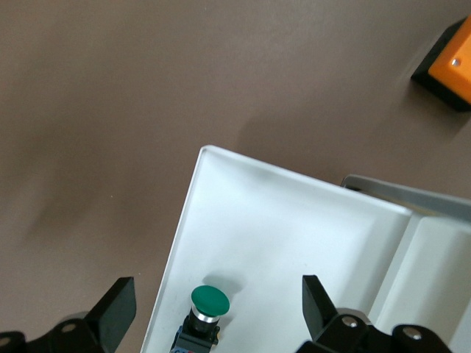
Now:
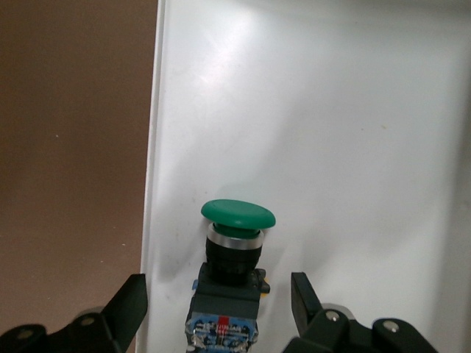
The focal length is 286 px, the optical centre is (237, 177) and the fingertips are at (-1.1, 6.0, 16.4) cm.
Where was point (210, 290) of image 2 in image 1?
[186, 337]
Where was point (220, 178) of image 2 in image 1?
[206, 272]
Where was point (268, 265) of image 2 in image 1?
[222, 325]
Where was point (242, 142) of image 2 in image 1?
[223, 256]
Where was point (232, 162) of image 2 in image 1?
[215, 265]
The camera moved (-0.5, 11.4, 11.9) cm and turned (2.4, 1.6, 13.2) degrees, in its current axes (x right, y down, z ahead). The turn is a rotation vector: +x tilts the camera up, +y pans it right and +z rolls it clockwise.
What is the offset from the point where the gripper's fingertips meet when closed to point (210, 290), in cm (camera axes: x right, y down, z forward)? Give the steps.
Same point in image 1: (186, 337)
Lens distortion: small
Corrected for the turn = (186, 337) rotated by (-2.4, -1.6, -13.2) degrees = (217, 362)
Parallax in y = 362 - 290 = 72 px
Pixels from centre = 362 - 177 = 185 px
Depth = (focal length × move down - pixels from centre × move ahead) / parallax = (286 × 11.4 - 185 × 11.9) / 72 = (3260.4 - 2201.5) / 72 = 1058.9 / 72 = 14.7 cm
Right of the camera = (x - centre x) × depth / focal length = (210 - 237) × 14.7 / 286 = -1.4 cm
Down from the camera = (y - centre y) × depth / focal length = (290 - 177) × 14.7 / 286 = 5.8 cm
From the fingertips = (right, down, depth) - fingertips = (-1.4, 5.8, 14.7) - (-1.1, 6.0, 16.4) = (-0.3, -0.2, -1.7) cm
Between the fingers? yes
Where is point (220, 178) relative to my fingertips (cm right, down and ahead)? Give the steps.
Same point in image 1: (206, 272)
Lens distortion: small
Corrected for the turn = (206, 272) rotated by (-2.4, -1.6, -13.2) degrees = (222, 291)
Parallax in y = 291 - 178 = 113 px
Pixels from centre = 291 - 177 = 114 px
Depth = (focal length × move down - pixels from centre × move ahead) / parallax = (286 × 11.4 - 114 × 11.9) / 113 = (3260.4 - 1356.6) / 113 = 1903.8 / 113 = 16.8 cm
Right of the camera = (x - centre x) × depth / focal length = (220 - 237) × 16.8 / 286 = -1.0 cm
Down from the camera = (y - centre y) × depth / focal length = (178 - 177) × 16.8 / 286 = 0.1 cm
From the fingertips = (right, down, depth) - fingertips = (-1.0, 0.1, 16.8) - (-1.1, 6.0, 16.4) = (0.1, -5.9, 0.4) cm
Between the fingers? no
